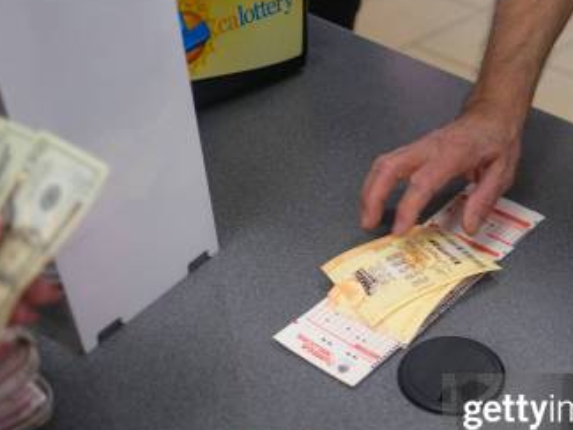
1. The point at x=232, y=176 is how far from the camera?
The camera is 0.933 m from the point at x=232, y=176.
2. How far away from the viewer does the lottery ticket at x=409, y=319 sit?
Maybe 0.776 m.
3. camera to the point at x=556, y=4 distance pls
I'd estimate 0.996 m.
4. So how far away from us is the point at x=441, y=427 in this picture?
0.718 m from the camera.
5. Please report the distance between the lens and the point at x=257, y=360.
About 0.764 m from the camera.
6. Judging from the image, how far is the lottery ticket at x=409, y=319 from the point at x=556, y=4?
About 0.381 m.
